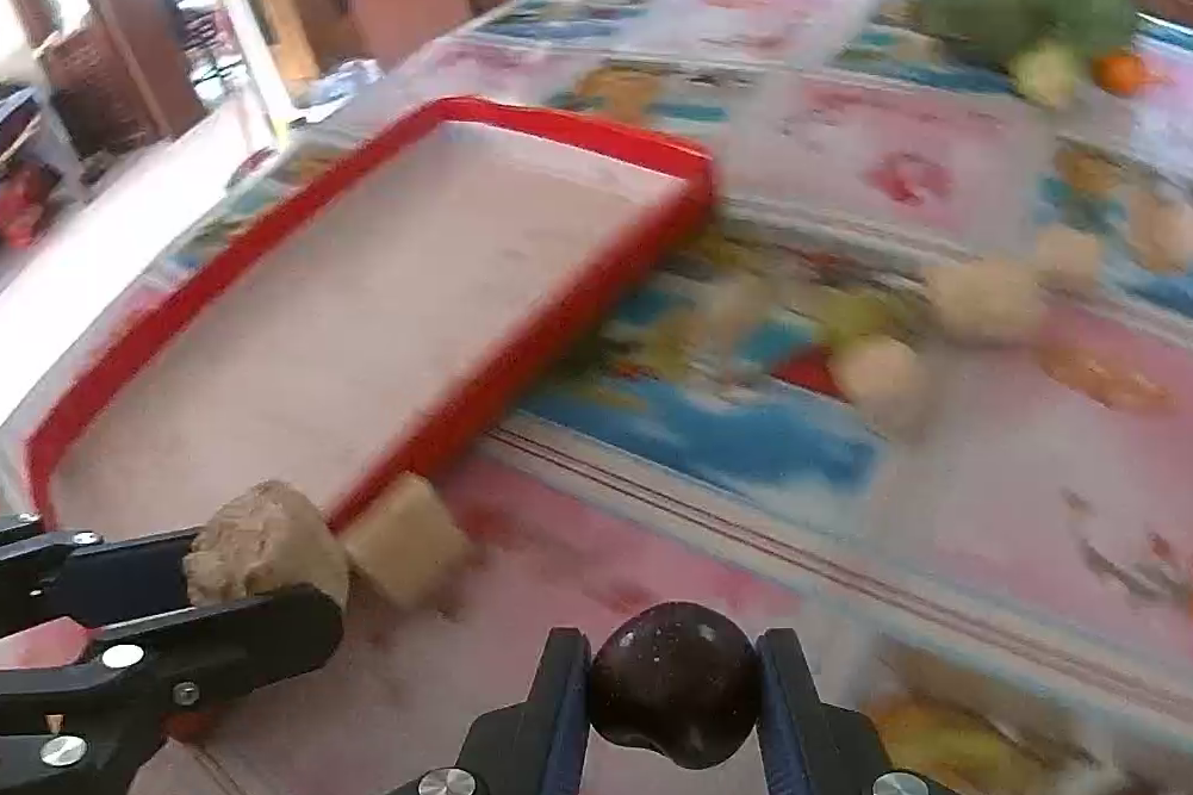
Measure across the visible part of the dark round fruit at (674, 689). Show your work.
Physical span ≈ 2.4 cm
Endpoints: (654, 750), (703, 606)
Apparent span = √((703 - 654)² + (750 - 606)²) = 152 px
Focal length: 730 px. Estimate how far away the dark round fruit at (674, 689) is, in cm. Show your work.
Distance from the camera = focal length · physical span / apparent span = 730 · 2.4 / 152 = 11.5 cm
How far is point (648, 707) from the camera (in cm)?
10.6
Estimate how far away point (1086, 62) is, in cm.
32.7
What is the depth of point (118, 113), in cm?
278.2
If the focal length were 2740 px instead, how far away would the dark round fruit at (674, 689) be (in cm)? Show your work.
Distance from the camera = focal length · physical span / apparent span = 2740 · 2.4 / 152 = 43.3 cm
